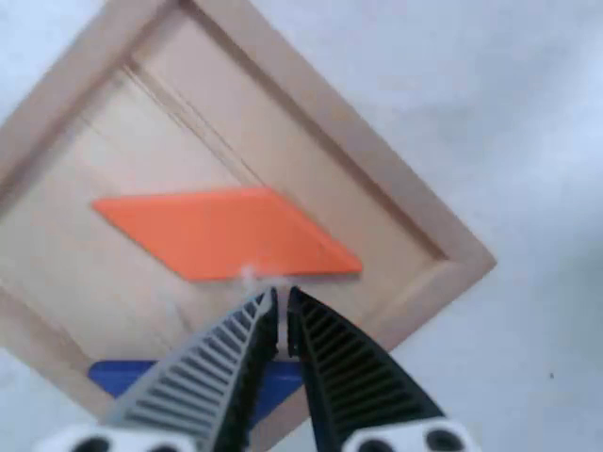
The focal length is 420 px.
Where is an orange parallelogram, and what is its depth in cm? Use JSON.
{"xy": [227, 233], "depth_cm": 12.6}
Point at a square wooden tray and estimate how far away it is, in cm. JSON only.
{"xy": [377, 180], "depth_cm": 12.3}
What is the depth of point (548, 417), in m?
0.14
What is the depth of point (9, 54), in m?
0.12
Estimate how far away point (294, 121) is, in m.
0.12
